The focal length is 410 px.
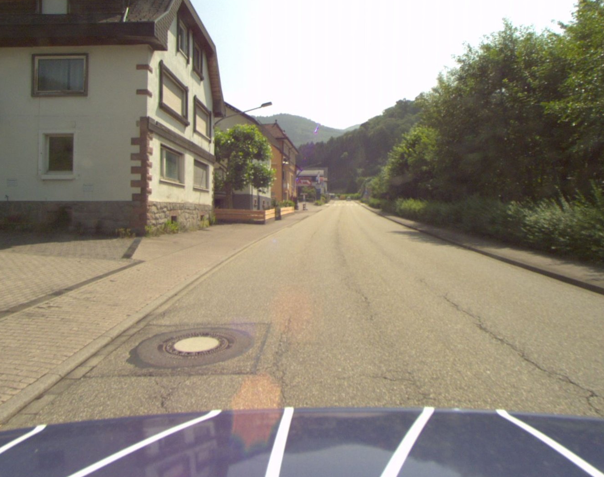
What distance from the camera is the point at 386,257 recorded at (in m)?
12.5

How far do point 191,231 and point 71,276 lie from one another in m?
10.3

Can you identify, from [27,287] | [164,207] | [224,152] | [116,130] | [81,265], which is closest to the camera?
[27,287]

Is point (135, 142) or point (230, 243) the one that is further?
point (230, 243)

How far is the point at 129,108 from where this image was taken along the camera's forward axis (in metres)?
13.2

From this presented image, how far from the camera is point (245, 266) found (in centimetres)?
1063

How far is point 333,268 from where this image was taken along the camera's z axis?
10.5m

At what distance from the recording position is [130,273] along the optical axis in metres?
8.82

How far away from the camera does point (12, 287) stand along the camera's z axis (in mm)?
6996

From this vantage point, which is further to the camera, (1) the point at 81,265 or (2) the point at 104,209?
(2) the point at 104,209

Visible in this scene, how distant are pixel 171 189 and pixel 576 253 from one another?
13155mm

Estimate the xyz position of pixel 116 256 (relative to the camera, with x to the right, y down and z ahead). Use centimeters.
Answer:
(-470, 44, 1042)

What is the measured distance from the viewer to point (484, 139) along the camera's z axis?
65.4 feet

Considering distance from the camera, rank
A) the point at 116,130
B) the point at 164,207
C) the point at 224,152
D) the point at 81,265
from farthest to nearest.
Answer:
the point at 224,152 → the point at 164,207 → the point at 116,130 → the point at 81,265

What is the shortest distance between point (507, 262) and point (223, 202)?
24.0m

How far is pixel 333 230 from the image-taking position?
23.2 m

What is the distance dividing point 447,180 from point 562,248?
18736mm

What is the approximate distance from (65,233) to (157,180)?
139 inches

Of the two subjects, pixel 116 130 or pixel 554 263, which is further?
pixel 116 130

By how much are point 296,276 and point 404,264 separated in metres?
3.30

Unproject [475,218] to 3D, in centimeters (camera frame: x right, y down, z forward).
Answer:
(669, -79, 1614)

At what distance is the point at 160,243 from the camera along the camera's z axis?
13.2 meters

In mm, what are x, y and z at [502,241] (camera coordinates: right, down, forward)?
(6820, 58, 14400)
